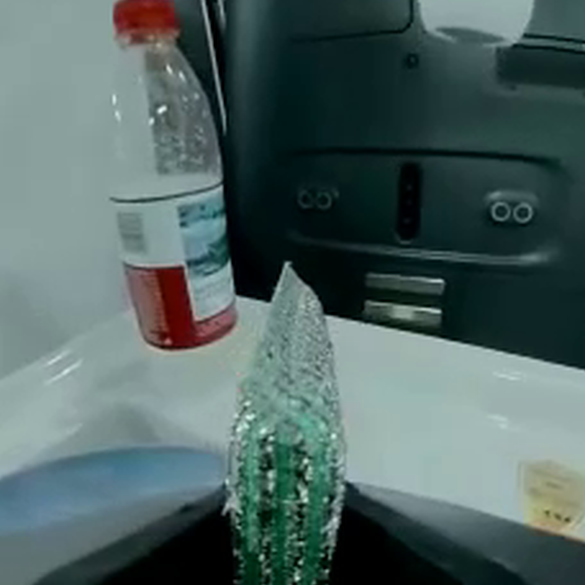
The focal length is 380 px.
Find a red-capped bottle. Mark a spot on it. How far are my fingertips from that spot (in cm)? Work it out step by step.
Where the fingertips would meet: pixel (261, 470), depth ≈ 10.7 cm
Red-capped bottle: pixel (165, 183), depth ≈ 18.6 cm
Forward = object depth − fingertip depth = 18.6 − 10.7 = 7.9 cm
Right of the fingertips ≈ -5.3 cm
Down from the fingertips ≈ -10.6 cm
Straight-line distance = √(forward² + right² + down²) = √(7.9² + (-5.3)² + (-10.6)²) = 14.2 cm
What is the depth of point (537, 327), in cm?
43.2
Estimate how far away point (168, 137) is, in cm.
18.2
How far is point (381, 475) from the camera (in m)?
0.17
